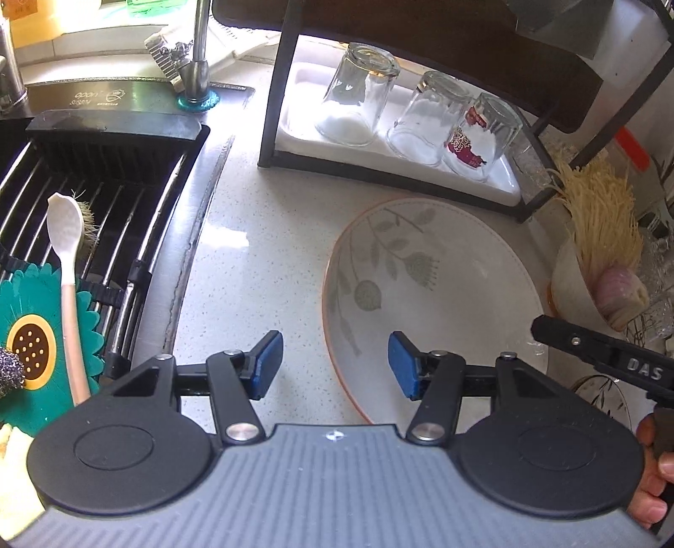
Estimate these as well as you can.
- the counter at column 253, row 253 camera depth: 212 mm.
- the leaf-patterned plate at column 434, row 295 camera depth: 234 mm.
- Euclidean the leaf-patterned plate at column 434, row 295–the counter at column 253, row 253: 138 mm.
- nearer of the surface at column 238, row 139 and the surface at column 336, row 318: The surface at column 336, row 318.
- the surface at column 586, row 280 range from camera: 218 mm.
- measured distance the surface at column 586, row 280 to the surface at column 125, row 181: 467 mm.
